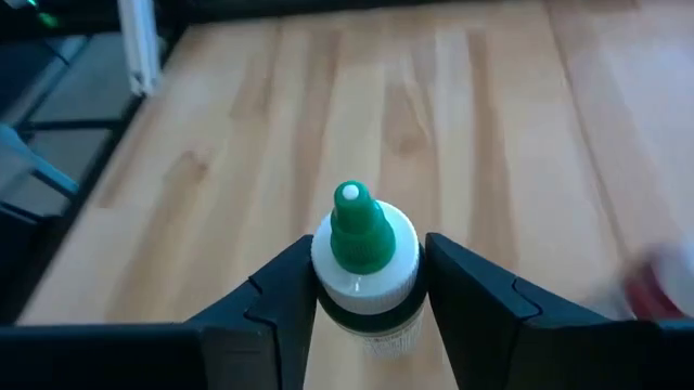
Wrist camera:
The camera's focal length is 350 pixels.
**Could you estimate how far the green cap is from the camera?**
3 in

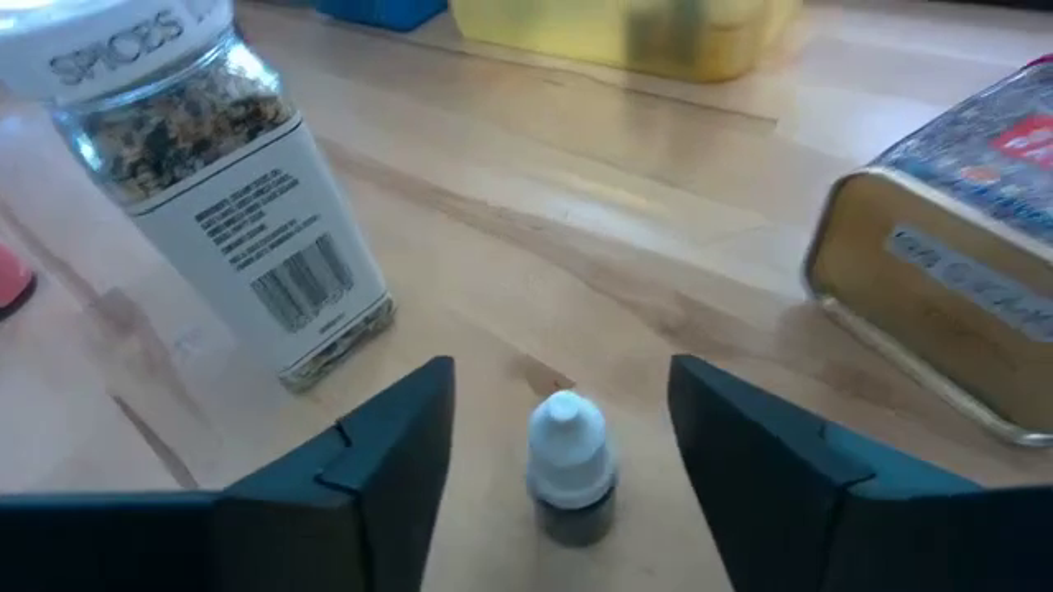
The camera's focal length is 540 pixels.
**Could you estimate how far the white cap at (x=571, y=471) is from the camera?**
4 in

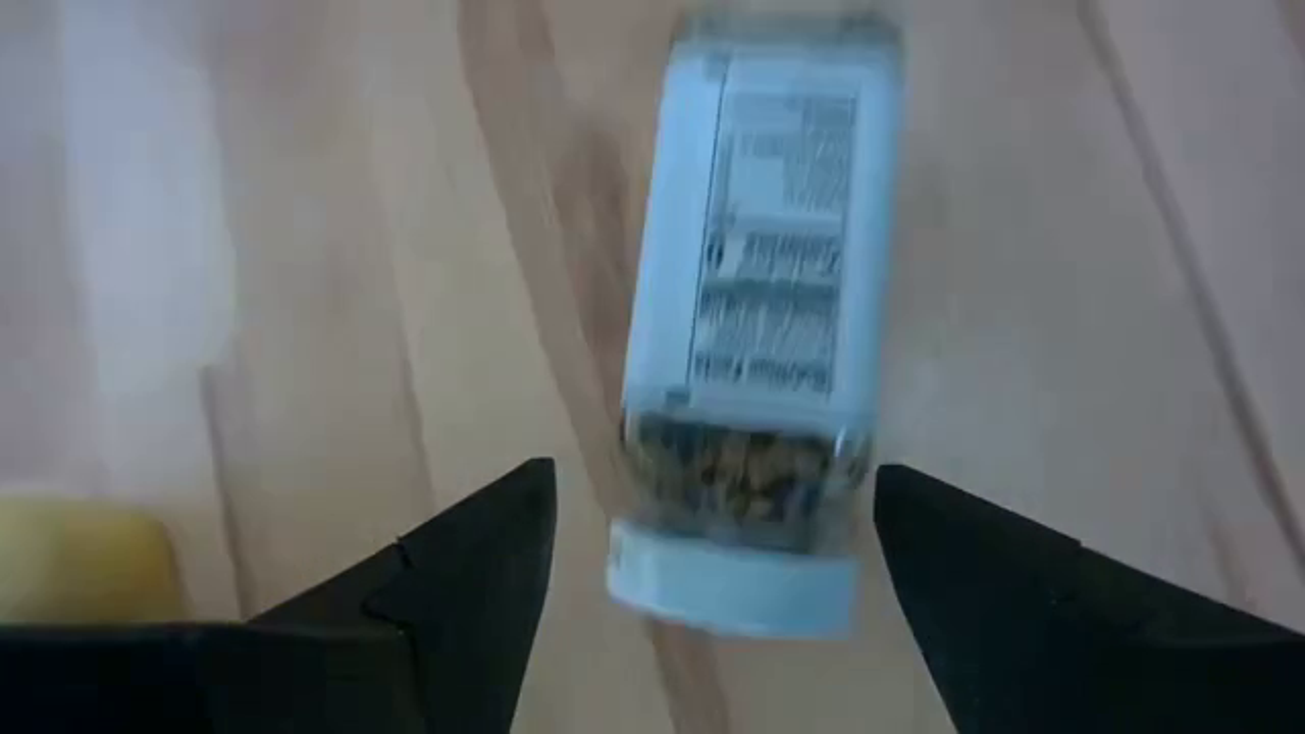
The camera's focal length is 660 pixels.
**Could you estimate how far the white lid is from the camera?**
4 in

